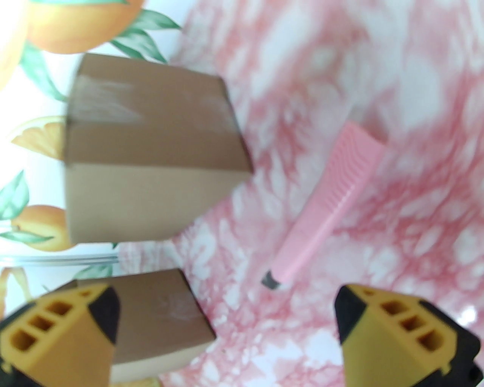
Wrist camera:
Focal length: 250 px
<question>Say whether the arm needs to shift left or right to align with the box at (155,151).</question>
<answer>left</answer>
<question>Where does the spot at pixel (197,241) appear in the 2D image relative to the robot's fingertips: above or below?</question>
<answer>Above</answer>
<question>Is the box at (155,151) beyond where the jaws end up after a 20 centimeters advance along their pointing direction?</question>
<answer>No</answer>
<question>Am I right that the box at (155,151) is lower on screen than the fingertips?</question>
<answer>No</answer>
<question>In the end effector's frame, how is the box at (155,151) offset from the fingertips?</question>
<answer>Left by 5.6 centimeters, then up by 2.1 centimeters, then forward by 11.7 centimeters</answer>
